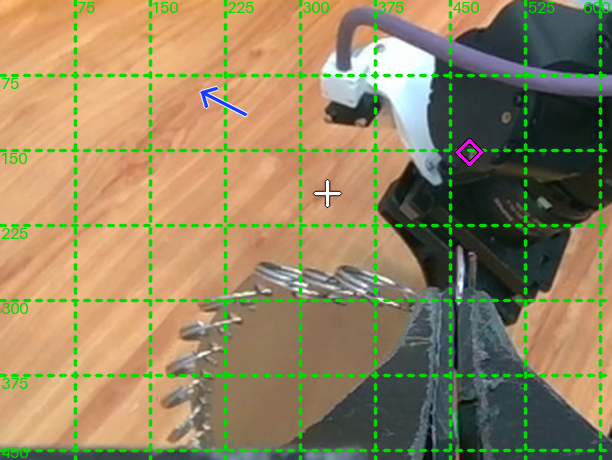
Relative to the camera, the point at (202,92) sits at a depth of 61.5 cm.
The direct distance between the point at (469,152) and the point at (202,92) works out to 35.4 cm.
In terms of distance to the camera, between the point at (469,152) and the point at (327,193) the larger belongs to the point at (327,193).
